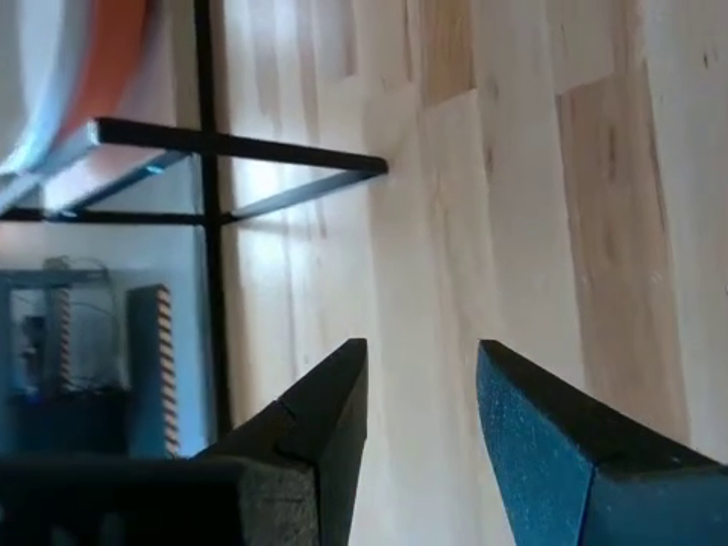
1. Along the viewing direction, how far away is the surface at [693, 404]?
20.8 cm
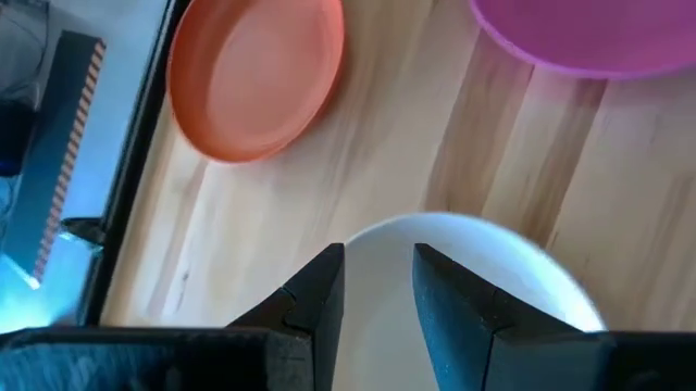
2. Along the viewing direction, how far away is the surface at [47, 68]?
221.7 cm
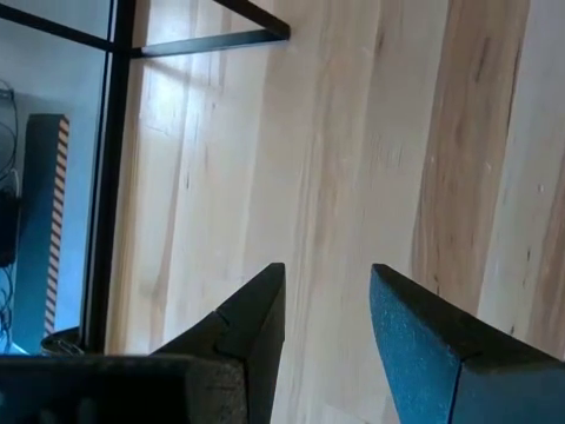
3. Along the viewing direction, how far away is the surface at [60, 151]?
223.0 cm
